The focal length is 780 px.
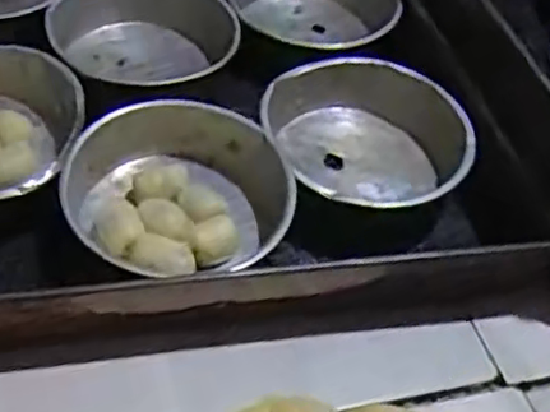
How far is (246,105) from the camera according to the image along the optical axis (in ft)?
2.054

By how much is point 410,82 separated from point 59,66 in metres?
0.279

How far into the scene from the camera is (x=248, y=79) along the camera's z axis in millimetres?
621

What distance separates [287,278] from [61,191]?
6.44 inches

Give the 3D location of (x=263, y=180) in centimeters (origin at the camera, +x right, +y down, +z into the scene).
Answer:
(-1.0, -2.0, 60.3)

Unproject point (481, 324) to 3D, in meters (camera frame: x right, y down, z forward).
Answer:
(0.135, 0.077, 0.558)

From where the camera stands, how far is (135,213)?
0.550m

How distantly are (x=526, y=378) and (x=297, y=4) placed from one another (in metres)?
0.401

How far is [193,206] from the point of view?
0.565 meters

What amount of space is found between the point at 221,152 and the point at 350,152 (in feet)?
0.365

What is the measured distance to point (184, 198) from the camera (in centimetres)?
56.7

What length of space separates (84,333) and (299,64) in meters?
0.280

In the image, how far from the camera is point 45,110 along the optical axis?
23.20 inches

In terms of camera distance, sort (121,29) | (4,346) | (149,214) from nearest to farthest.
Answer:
(4,346) → (149,214) → (121,29)

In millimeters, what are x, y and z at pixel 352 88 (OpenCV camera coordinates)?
(62, -97, 650)

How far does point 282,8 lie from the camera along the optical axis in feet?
2.479

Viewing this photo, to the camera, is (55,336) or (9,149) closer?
(55,336)

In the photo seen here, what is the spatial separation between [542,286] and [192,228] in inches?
9.27

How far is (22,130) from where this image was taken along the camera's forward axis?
22.68 inches

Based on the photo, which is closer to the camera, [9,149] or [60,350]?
[60,350]

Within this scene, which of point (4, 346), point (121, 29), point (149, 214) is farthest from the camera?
point (121, 29)

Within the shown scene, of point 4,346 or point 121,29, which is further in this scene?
point 121,29

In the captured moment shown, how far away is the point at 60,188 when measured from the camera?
524 mm
